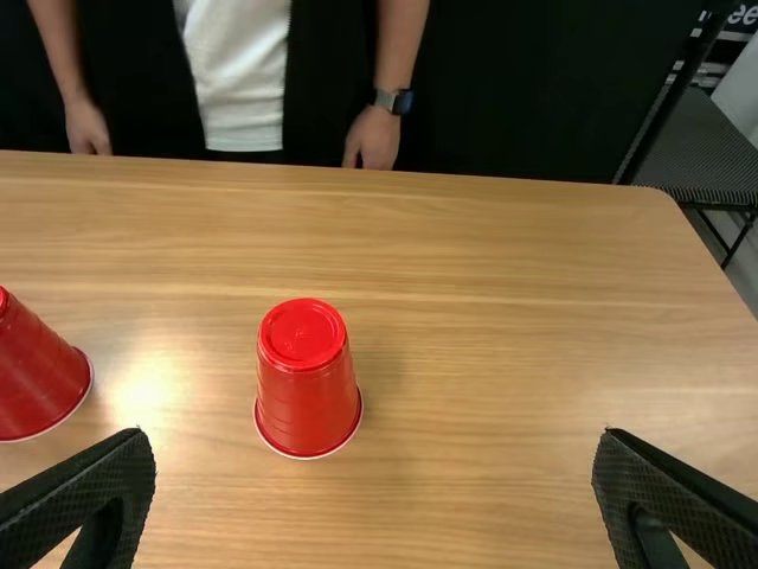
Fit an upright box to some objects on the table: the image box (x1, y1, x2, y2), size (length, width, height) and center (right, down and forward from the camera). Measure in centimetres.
red plastic cup: [253, 299, 362, 459]; [7.7, 7.4, 11.5]; [-5.3, 8.2, 36.0] cm

